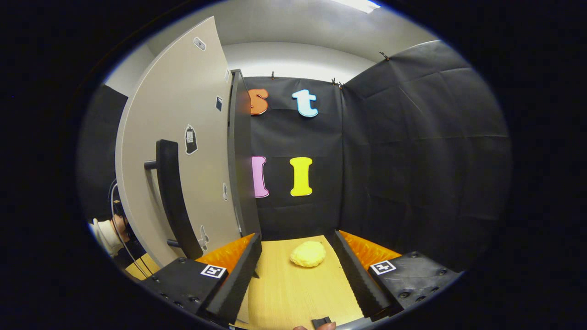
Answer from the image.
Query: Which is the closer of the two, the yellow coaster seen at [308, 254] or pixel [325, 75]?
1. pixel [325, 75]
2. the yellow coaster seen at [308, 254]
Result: 2.
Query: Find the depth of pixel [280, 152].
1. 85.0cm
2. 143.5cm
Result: 1.
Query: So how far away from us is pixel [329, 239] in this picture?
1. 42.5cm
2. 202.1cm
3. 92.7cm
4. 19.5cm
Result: 3.
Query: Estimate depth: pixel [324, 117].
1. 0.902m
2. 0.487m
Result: 1.
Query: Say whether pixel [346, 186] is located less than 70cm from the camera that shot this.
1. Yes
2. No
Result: 2.
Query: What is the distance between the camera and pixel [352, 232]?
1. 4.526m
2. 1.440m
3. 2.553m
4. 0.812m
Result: 4.
